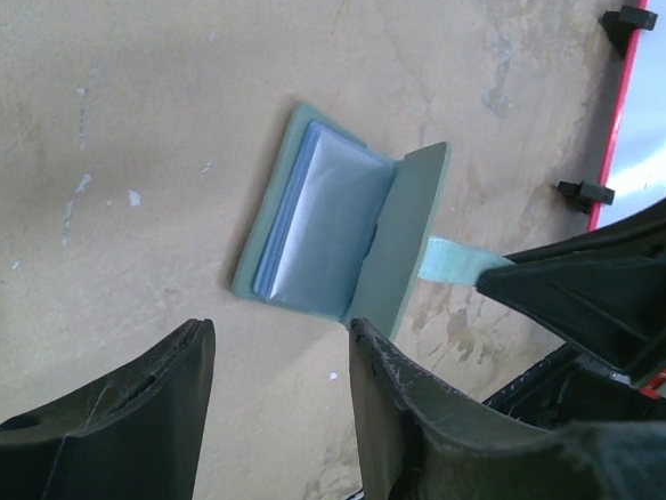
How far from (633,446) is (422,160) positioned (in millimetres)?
237

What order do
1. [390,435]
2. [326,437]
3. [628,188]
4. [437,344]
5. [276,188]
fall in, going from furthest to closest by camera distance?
1. [628,188]
2. [437,344]
3. [326,437]
4. [276,188]
5. [390,435]

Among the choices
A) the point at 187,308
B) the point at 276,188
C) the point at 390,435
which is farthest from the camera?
the point at 276,188

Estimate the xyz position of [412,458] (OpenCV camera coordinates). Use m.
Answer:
(0.011, 0.028, 0.067)

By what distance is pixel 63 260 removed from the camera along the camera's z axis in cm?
19.5

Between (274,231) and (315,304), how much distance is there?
0.05 metres

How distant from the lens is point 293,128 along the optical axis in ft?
0.83

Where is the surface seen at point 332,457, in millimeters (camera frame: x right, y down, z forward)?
(-1, 134, 319)

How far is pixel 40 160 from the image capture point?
18.3 centimetres

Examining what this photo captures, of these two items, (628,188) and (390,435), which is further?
(628,188)

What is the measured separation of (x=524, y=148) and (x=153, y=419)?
0.38 meters

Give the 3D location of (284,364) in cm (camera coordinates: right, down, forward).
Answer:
(-2.8, 6.5, 28.0)

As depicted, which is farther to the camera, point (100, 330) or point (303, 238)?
point (303, 238)

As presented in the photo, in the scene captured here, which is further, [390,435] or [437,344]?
[437,344]

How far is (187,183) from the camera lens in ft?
0.73

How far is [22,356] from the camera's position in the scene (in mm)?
192

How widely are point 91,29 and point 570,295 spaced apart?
9.61 inches

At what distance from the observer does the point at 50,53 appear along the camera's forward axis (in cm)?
17.9

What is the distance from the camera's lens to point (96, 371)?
212 mm

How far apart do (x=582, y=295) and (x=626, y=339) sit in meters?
0.03

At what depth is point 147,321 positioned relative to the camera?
0.22 metres

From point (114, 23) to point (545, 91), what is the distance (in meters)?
0.33

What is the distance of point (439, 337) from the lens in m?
0.37
